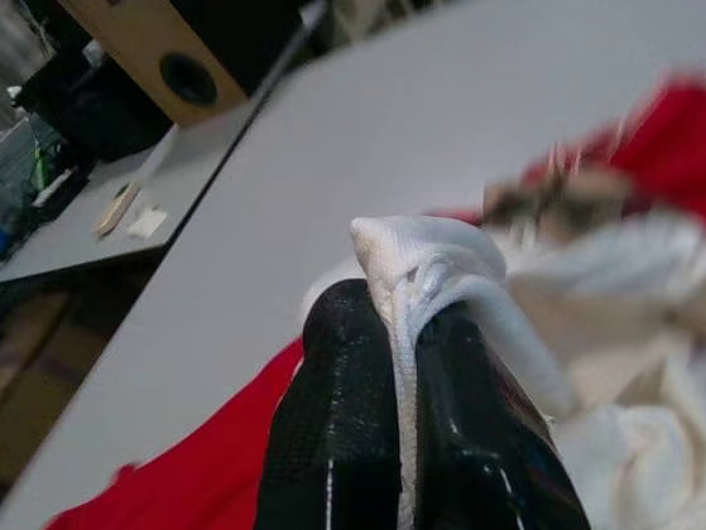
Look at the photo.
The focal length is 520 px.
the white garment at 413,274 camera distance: 7.4 centimeters
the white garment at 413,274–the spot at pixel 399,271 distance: 0.2 centimeters
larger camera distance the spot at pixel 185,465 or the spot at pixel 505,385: the spot at pixel 185,465
